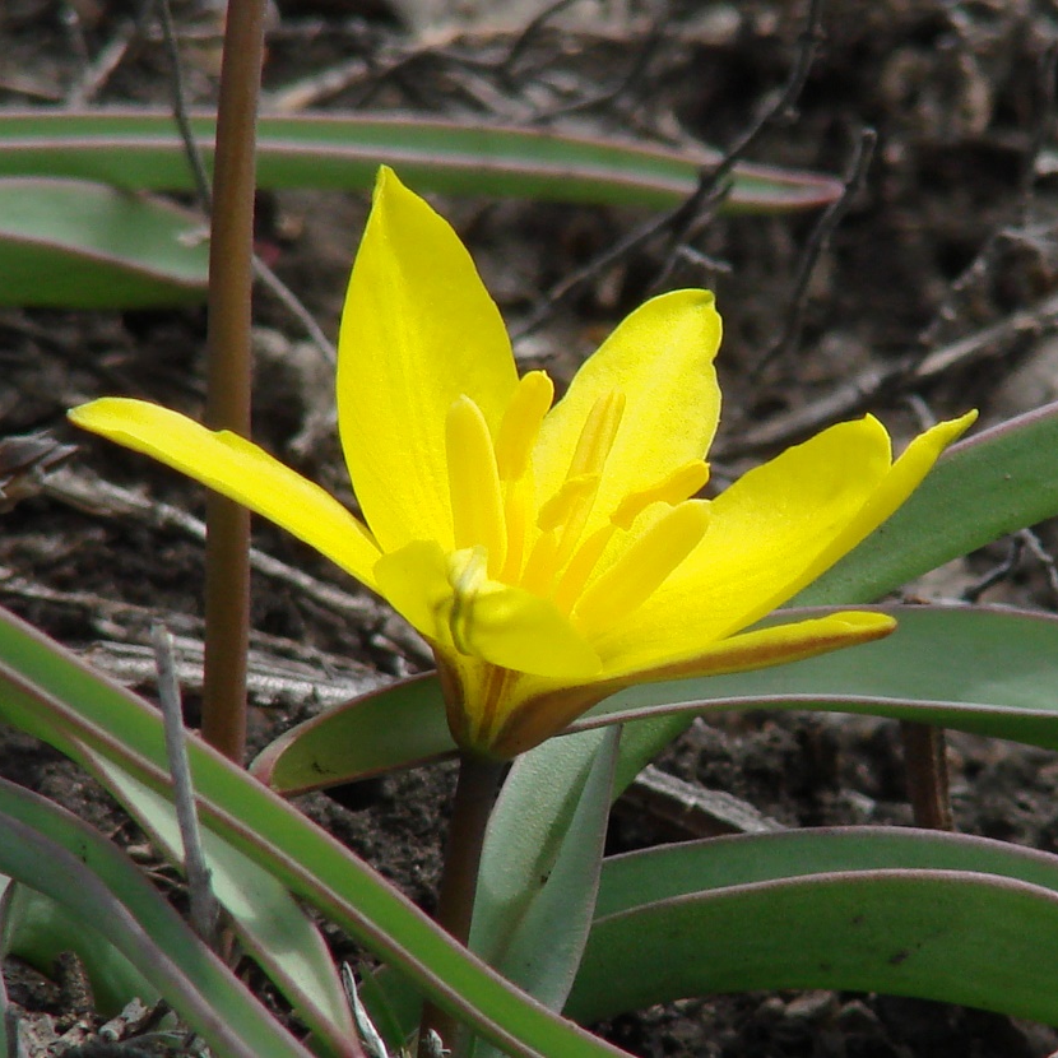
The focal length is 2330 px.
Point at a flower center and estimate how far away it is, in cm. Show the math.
Position in the image: (565, 515)
Opposite edges: (449, 471), (683, 557)
Apparent size = √((683 − 449)² + (557 − 471)²) = 249 px
Real size ≈ 1.6 cm
Distance from the camera = focal length × real size / apparent size = 2330 × 1.6 / 249 = 15.0 cm
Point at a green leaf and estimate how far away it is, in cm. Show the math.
Position in the image: (543, 863)
Opposite edges: (485, 1053), (575, 737)
Apparent size = √((575 − 485)² + (1053 − 737)²) = 329 px
Real size ≈ 2.2 cm
Distance from the camera = focal length × real size / apparent size = 2330 × 2.2 / 329 = 15.6 cm
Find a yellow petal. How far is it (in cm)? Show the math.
Position in the image: (686, 664)
Opposite edges: (486, 746), (889, 617)
Apparent size = √((889 − 486)² + (746 − 617)²) = 423 px
Real size ≈ 2.5 cm
Distance from the camera = focal length × real size / apparent size = 2330 × 2.5 / 423 = 13.8 cm
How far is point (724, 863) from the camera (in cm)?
16.7
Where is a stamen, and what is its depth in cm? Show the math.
Position in the image: (473, 481)
Opposite edges: (460, 397), (497, 570)
Apparent size = √((497 − 460)² + (570 − 397)²) = 177 px
Real size ≈ 1.1 cm
Distance from the camera = focal length × real size / apparent size = 2330 × 1.1 / 177 = 14.5 cm
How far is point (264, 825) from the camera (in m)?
0.139
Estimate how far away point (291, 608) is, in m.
0.220
